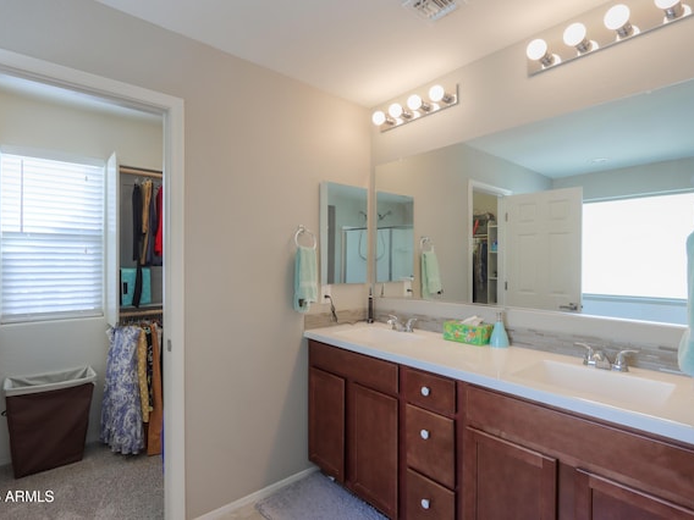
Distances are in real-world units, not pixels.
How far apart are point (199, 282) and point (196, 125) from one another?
0.81 meters

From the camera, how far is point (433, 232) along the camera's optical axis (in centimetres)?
236

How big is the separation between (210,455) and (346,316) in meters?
1.13

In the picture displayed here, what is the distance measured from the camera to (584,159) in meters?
1.68

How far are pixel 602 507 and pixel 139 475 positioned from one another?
8.24 ft

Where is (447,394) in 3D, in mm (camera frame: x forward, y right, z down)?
(1575, 430, 573)

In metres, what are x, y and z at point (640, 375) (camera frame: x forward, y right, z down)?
(1.41, 1.14, 0.45)

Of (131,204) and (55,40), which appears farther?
(131,204)

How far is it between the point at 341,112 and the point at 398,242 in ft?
3.16

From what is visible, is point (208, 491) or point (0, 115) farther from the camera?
point (0, 115)

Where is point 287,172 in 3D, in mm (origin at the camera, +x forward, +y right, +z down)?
(2282, -357, -530)

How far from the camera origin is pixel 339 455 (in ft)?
6.94

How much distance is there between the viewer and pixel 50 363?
2682 millimetres

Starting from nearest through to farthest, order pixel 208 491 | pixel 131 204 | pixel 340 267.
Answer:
pixel 208 491 < pixel 340 267 < pixel 131 204

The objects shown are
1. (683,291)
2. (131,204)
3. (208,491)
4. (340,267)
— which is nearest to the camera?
(683,291)

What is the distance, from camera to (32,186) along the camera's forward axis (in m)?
2.68

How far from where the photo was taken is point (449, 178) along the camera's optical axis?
224 cm

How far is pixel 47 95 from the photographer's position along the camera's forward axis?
2575mm

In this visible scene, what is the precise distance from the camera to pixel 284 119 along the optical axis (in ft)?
7.42

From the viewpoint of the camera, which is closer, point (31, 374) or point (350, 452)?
point (350, 452)

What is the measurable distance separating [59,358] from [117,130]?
1748 mm

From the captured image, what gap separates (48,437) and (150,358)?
28.2 inches

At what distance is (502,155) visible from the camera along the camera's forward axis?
1.96 m
